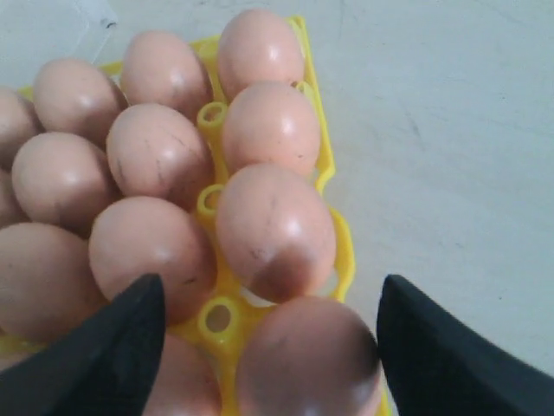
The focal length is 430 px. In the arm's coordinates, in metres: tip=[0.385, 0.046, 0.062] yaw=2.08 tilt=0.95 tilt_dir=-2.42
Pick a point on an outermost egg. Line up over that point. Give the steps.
Outermost egg: at (303, 360)
Going straight down, the gripper lands at: (275, 305)
Offset right in the image ≈ 0.008 m
Offset up in the image ≈ -0.016 m
Image right, in the arm's axes = (cos(yaw), sin(yaw)) = (cos(2.08), sin(2.08)) = (-0.487, 0.873)
Image up, in the arm's axes = (-sin(yaw), cos(yaw)) = (-0.873, -0.487)
Move = offset right × image right + offset up × image up = 0.008 × (-0.487, 0.873) + (-0.016) × (-0.873, -0.487) = (0.010, 0.015) m
New position = tip + move = (0.385, 0.046) + (0.010, 0.015) = (0.395, 0.061) m
Length of the move = √(0.010² + 0.015²) = 0.018 m
Lined up before moving (within 0.02 m)? 0.018 < 0.02, so yes
